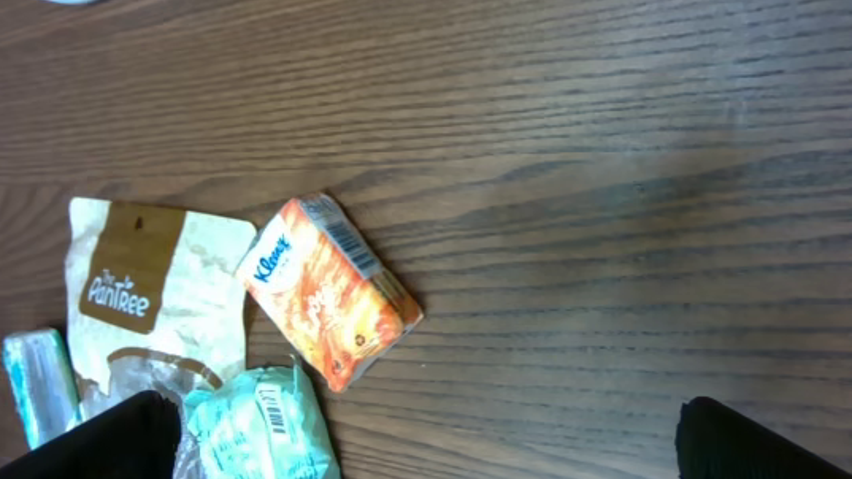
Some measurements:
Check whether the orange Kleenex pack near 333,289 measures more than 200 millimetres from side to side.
no
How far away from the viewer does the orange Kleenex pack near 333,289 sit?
Approximately 8.4 inches.
